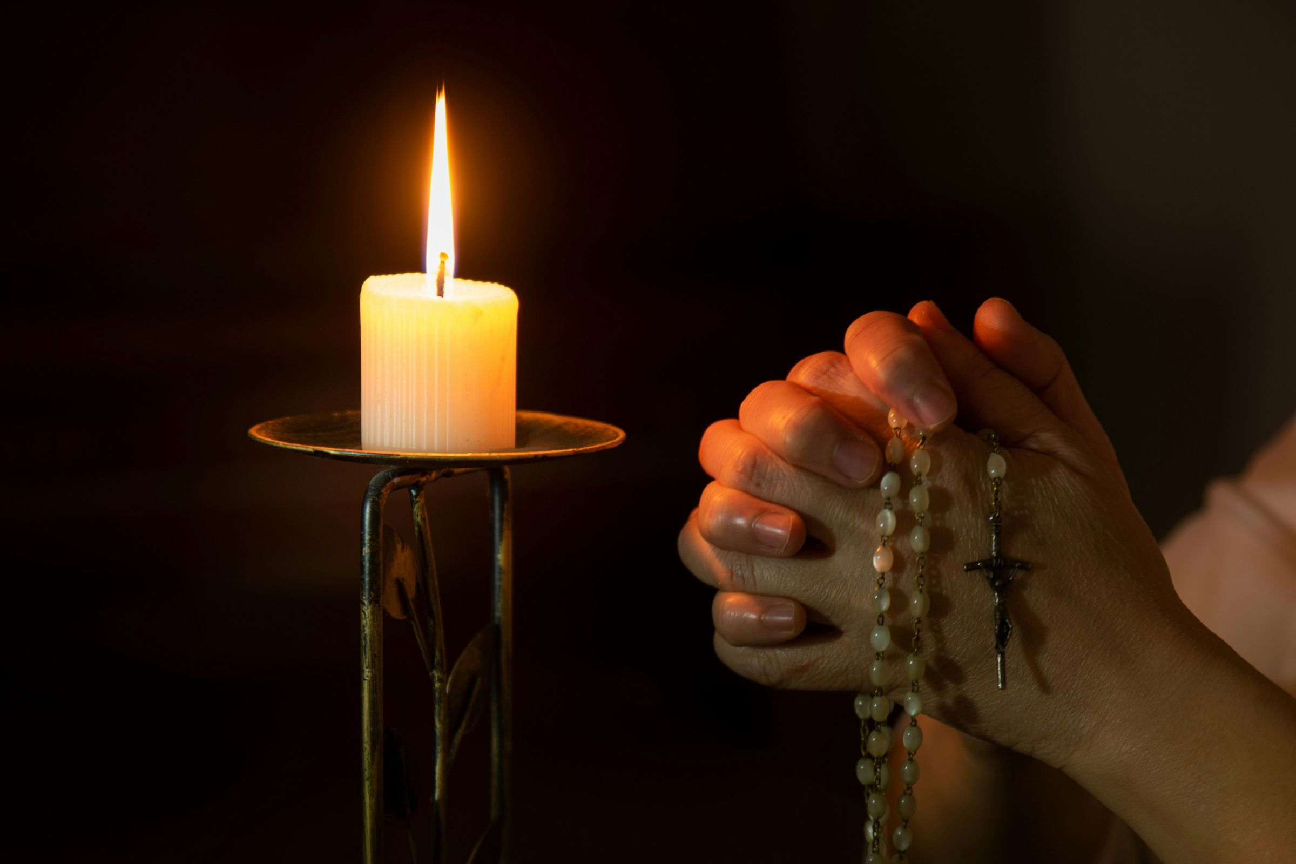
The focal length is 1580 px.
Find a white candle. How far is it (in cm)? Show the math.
Position in the image: (436, 346)
Edges: (436, 452), (438, 95)
Apparent span = √((438 - 436)² + (452 - 95)²) = 357 px
Real span ≈ 8.7 cm
Distance from the camera = focal length × real span / apparent span = 1580 × 8.7 / 357 = 38.5 cm
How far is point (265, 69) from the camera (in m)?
0.549
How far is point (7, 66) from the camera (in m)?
0.492
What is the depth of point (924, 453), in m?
0.432
